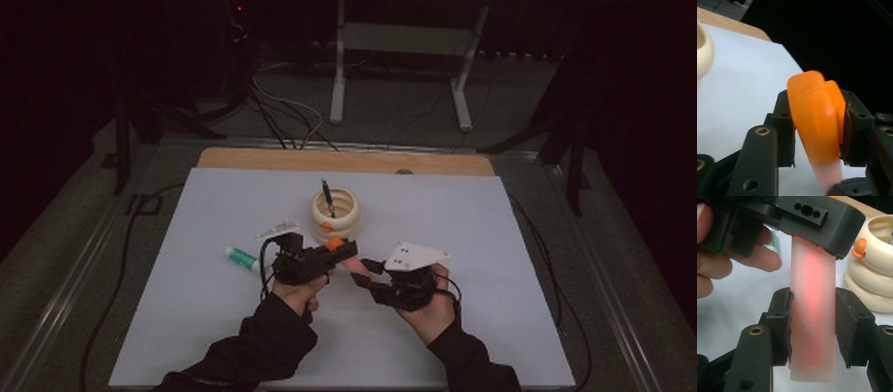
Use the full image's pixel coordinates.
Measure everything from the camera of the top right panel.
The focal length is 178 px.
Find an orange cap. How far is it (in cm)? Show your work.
Pixel: (815, 117)
Opposite edges: (793, 122), (844, 113)
Size in the image = sqrt((844 - 793)^2 + (122 - 113)^2) = 52 px
Physical size: about 2.4 cm
Depth = focal length * physical size / size in the image = 178 * 2.4 / 52 = 8.2 cm
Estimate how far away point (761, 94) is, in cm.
33.7
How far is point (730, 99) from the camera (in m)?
0.275
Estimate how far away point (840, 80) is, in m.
1.148
